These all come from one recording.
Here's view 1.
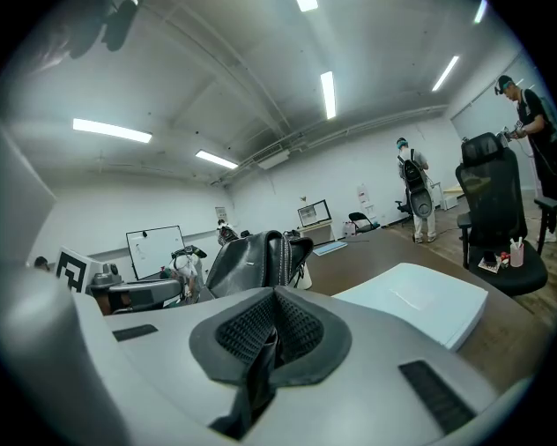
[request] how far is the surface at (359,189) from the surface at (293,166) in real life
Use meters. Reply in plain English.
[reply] Estimated: 2.03 m.
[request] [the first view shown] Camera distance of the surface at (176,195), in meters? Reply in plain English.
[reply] Approximately 2.95 m.
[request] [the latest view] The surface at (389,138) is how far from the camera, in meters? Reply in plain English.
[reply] It's about 2.72 m away.
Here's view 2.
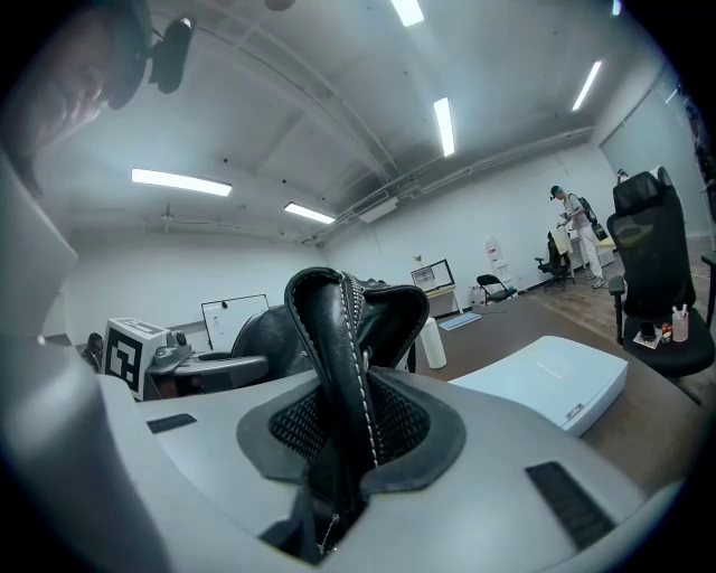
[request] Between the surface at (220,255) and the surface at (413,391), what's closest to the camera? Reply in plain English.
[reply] The surface at (413,391) is nearer.
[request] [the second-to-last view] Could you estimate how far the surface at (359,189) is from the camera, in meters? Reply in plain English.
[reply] Estimated at 3.23 m.
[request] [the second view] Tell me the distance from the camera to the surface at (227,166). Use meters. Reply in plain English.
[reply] Approximately 1.81 m.
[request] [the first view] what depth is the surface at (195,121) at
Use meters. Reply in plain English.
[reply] Roughly 1.98 m.
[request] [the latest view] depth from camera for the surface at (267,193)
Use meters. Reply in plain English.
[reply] Depth: 2.67 m.
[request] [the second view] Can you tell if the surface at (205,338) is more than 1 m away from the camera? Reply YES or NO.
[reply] YES.
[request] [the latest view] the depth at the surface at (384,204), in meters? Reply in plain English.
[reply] Estimated at 3.55 m.
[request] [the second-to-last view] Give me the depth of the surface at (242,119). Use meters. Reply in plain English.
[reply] Roughly 2.47 m from the viewpoint.
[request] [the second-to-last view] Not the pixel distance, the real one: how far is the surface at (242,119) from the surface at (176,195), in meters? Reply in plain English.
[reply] Looks like 2.51 m.
